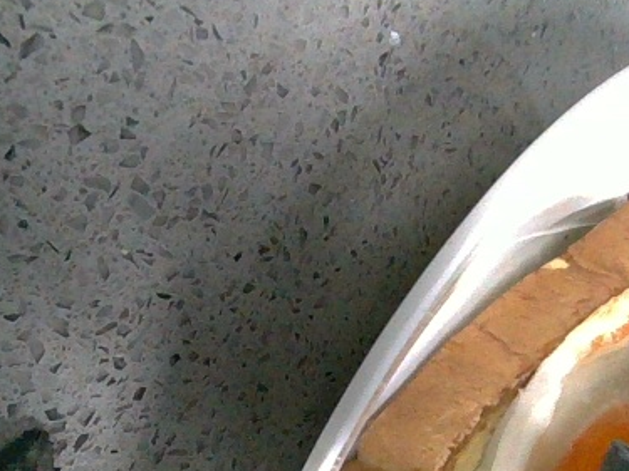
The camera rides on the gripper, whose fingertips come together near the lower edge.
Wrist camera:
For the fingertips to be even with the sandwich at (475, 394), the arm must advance 3.3 centimeters.
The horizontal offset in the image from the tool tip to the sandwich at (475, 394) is 3.4 centimeters right.
